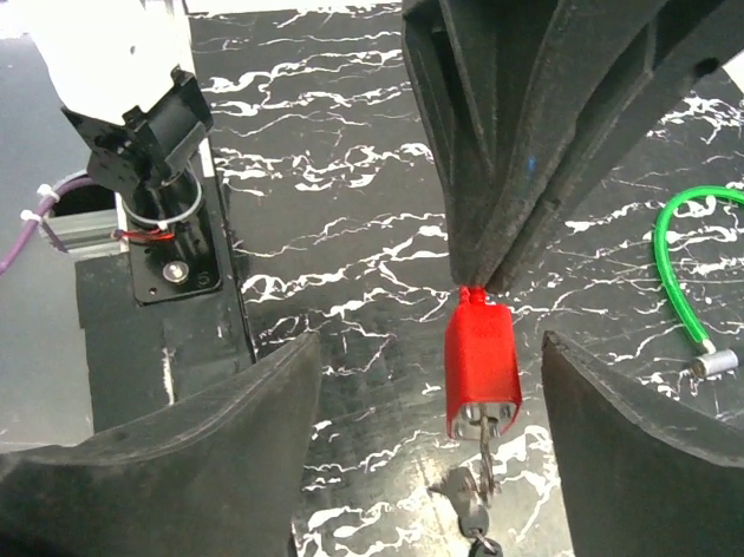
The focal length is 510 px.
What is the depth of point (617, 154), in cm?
12.7
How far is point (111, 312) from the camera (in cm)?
41.8
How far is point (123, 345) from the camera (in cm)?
40.8
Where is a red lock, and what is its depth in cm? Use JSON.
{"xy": [478, 351], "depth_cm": 14.0}
